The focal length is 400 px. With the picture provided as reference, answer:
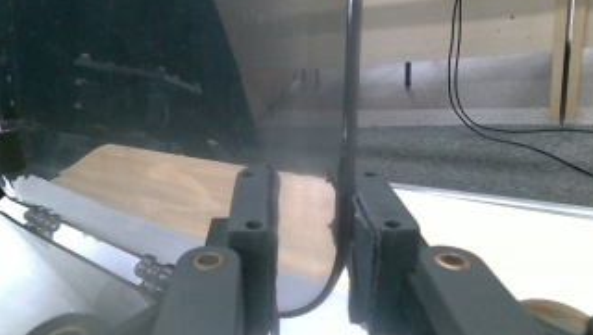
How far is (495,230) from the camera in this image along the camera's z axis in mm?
251

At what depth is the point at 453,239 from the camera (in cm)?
25.5

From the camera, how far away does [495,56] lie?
1.19 meters

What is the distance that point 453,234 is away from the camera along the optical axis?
259 mm

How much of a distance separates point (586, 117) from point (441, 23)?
1.679 ft

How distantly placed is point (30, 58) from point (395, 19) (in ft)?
3.98

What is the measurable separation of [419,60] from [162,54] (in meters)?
1.27

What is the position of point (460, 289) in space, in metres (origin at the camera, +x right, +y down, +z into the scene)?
(0.025, 0.019, 0.064)

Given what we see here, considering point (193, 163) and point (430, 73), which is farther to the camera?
point (430, 73)

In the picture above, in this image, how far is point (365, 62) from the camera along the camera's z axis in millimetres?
1410

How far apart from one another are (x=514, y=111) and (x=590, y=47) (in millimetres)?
296

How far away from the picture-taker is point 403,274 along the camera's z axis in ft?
0.25

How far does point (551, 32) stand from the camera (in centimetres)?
109.7

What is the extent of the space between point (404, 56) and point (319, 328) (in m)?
1.24

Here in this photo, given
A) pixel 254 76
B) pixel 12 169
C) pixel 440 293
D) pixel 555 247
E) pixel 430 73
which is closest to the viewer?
pixel 440 293

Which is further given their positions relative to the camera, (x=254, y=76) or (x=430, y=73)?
(x=430, y=73)

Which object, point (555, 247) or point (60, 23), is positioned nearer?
point (60, 23)

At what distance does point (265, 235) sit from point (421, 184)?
4.018ft

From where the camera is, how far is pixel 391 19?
4.126 feet

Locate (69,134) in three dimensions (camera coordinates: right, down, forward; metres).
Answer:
(-0.113, -0.017, 0.193)

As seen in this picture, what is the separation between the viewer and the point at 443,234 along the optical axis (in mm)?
261

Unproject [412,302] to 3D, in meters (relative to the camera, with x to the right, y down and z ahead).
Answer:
(0.021, 0.025, 0.074)

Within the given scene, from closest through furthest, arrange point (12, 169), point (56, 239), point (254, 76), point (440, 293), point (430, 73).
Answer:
1. point (440, 293)
2. point (254, 76)
3. point (56, 239)
4. point (12, 169)
5. point (430, 73)
